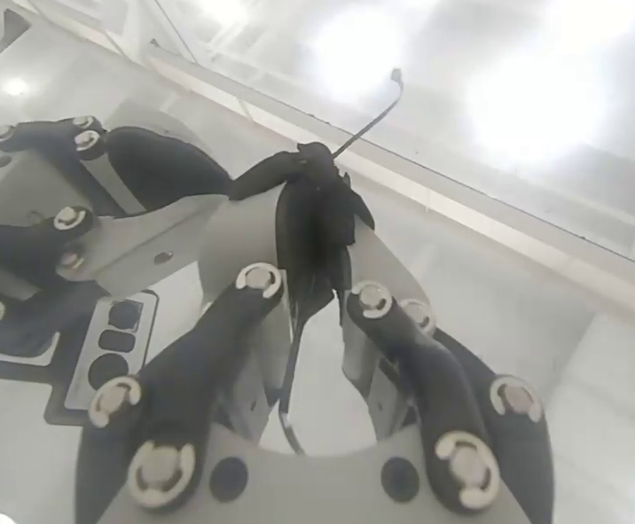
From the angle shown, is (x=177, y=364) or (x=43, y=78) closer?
(x=177, y=364)

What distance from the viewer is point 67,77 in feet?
17.433

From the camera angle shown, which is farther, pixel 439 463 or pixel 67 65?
pixel 67 65

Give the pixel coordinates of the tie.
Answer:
[365,128]

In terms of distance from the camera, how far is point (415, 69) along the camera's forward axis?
459.7 centimetres

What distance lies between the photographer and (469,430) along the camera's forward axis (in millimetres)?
70

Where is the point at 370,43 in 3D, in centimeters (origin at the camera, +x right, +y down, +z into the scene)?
(69.8, -287.9, 475.0)

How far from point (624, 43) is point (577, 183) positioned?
1.597 meters

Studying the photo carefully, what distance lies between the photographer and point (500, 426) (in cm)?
7.6

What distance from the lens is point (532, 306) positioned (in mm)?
4756

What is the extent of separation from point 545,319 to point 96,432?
5.389 metres

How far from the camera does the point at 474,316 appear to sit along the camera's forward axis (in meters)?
4.824

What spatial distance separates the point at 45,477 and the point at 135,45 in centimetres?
529.4

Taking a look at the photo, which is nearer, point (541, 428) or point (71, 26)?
point (541, 428)

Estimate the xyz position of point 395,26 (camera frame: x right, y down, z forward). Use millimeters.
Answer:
(1016, -3052, 4621)

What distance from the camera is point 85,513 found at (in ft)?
0.225

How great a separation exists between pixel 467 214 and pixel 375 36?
256.7cm

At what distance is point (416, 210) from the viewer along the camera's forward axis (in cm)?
507.7
